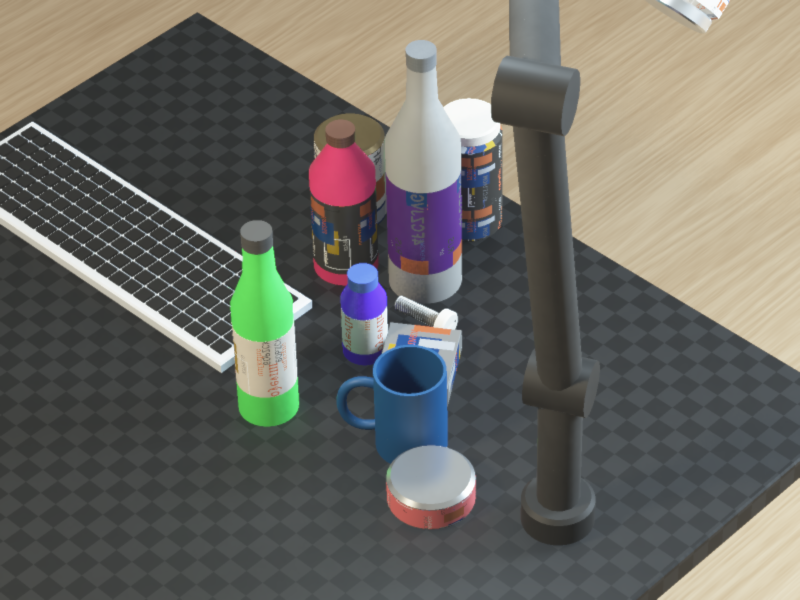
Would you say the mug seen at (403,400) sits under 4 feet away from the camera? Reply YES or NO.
NO
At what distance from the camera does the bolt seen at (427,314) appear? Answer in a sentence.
The image puts the bolt seen at (427,314) at a depth of 9.6 feet.
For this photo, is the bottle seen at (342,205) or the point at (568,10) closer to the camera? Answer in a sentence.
For the bottle seen at (342,205) versus the point at (568,10), closer to the camera is the bottle seen at (342,205).
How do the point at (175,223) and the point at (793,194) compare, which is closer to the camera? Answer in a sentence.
Looking at the point at (175,223) and the point at (793,194), what sits nearer the lens is the point at (175,223).
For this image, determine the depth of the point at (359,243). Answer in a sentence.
Looking through the camera, the point at (359,243) is about 9.7 feet away.
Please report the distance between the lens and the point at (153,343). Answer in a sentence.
In camera coordinates, the point at (153,343) has a depth of 9.7 feet.
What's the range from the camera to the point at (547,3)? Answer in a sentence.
From the look of it, the point at (547,3) is 7.8 feet from the camera.
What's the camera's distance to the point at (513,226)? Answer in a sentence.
Seen from the camera, the point at (513,226) lies at a depth of 10.1 feet.
